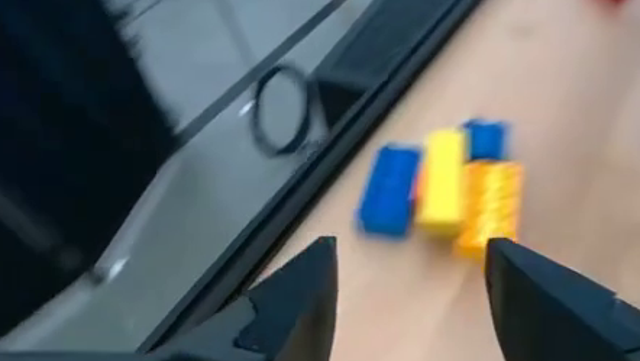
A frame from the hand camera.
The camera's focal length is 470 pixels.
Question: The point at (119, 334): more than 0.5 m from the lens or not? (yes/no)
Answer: Yes.

